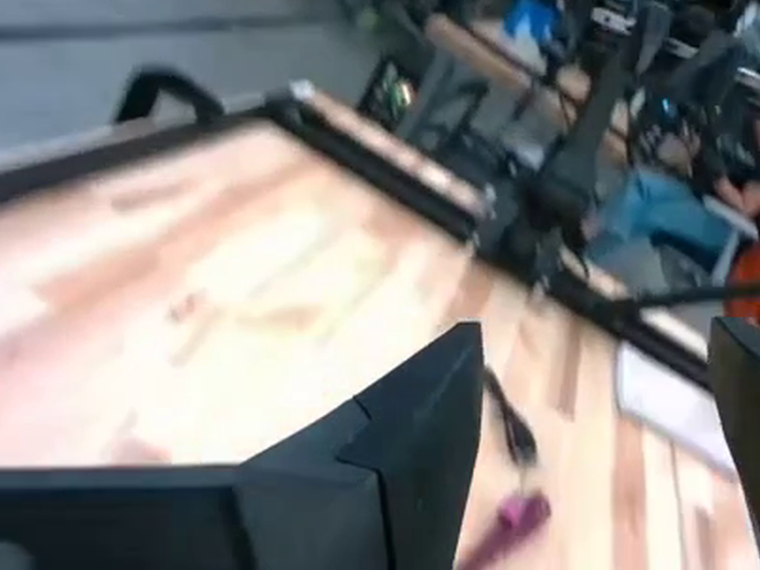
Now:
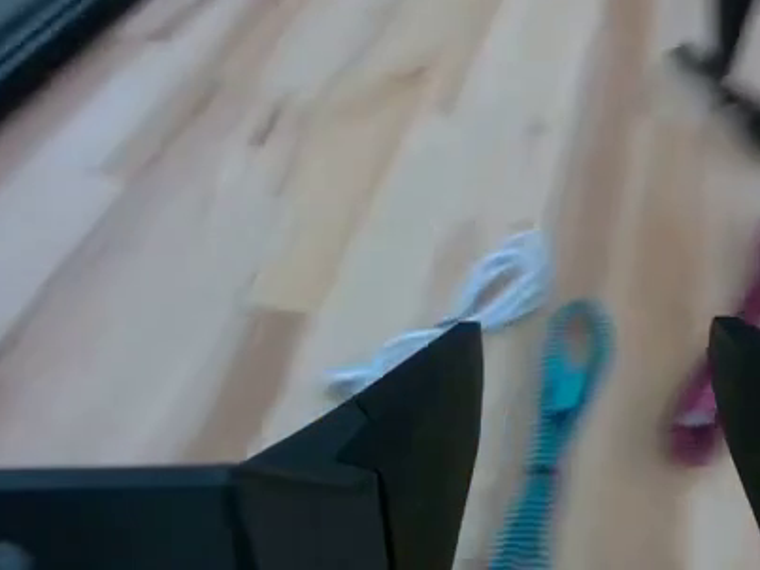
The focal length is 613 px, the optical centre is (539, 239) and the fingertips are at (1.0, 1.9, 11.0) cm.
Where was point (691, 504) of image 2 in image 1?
out of view
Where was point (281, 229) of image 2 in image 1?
[172, 389]
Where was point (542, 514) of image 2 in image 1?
out of view
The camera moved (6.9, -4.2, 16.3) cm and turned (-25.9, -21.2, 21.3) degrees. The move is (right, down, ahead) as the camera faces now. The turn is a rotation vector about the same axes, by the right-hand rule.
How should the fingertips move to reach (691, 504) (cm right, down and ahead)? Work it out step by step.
Match in image 1: out of view, so can't triangulate
Estimated depth ≈ 24.2 cm
Right of the camera = (x − centre x) × depth ÷ focal length = (691 − 539) × 24.2 ÷ 613 = 6.0 cm
Down from the camera = (y − centre y) × depth ÷ focal length = (504 − 239) × 24.2 ÷ 613 = 10.5 cm
Offset = (right, down, depth) − fingertips = (6.0, 10.5, 24.2) − (1.0, 1.9, 11.0) = (5.0, 8.6, 13.2) cm
Would the fingertips close on that exact spot? no
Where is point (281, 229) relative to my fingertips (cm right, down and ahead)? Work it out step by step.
Match in image 1: (172, 389)
Lens distortion: small
Without the rotation = (172, 389) rotated by (25.9, 21.2, -21.3) degrees = (458, 176)
Disparity in x = 458 − 281 = 177 px
Pixels from centre = 458 − 539 = -81 px
Depth = (focal length × move right − pixels from centre × move ahead) ÷ disparity = (613 × 6.9 − (-81) × 16.3) ÷ 177 = (4229.7 − (-1320.3)) ÷ 177 = 5550 ÷ 177 = 31.4 cm
Right of the camera = (x − centre x) × depth ÷ focal length = (281 − 539) × 31.4 ÷ 613 = -13.2 cm
Down from the camera = (y − centre y) × depth ÷ focal length = (229 − 239) × 31.4 ÷ 613 = -0.5 cm
Offset = (right, down, depth) − fingertips = (-13.2, -0.5, 31.4) − (1.0, 1.9, 11.0) = (-14.2, -2.4, 20.4) cm
Would the fingertips close on that exact spot? no
